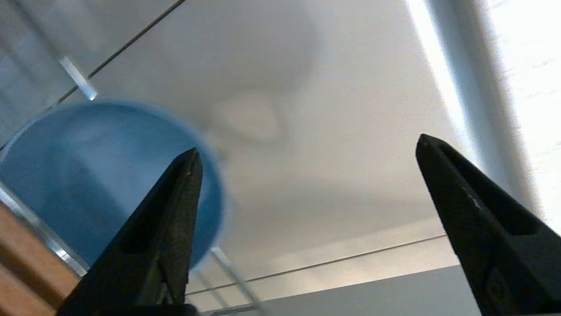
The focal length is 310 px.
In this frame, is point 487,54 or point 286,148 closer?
point 487,54

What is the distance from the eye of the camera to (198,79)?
29.7cm

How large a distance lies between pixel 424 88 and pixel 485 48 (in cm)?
4.9

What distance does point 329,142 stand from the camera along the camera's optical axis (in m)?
0.298

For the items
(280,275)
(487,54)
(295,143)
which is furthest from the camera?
(280,275)

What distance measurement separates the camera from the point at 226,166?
1.126ft

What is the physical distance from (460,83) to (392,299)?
0.281m

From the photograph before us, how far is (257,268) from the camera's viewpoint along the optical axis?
0.421 metres

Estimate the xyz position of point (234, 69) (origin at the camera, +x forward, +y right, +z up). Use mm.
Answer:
(283, -42, 79)

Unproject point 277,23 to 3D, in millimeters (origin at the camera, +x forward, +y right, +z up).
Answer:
(254, -3, 108)

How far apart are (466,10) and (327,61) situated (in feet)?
0.337

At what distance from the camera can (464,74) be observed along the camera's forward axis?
9.24 inches

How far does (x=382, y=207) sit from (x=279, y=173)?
0.372 ft

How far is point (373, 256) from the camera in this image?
35.9 cm

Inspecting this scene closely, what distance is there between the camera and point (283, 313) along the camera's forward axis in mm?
461

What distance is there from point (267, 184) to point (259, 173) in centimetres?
1.4

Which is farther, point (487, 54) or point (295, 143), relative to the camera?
point (295, 143)

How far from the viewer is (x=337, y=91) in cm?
27.0

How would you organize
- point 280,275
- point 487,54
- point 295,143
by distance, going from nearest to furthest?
1. point 487,54
2. point 295,143
3. point 280,275

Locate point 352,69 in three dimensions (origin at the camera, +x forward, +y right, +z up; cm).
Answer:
(25.8, 5.9, 7.2)

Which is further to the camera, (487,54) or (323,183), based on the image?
(323,183)

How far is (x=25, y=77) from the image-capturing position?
0.345 m

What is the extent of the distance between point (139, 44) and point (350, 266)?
0.331m
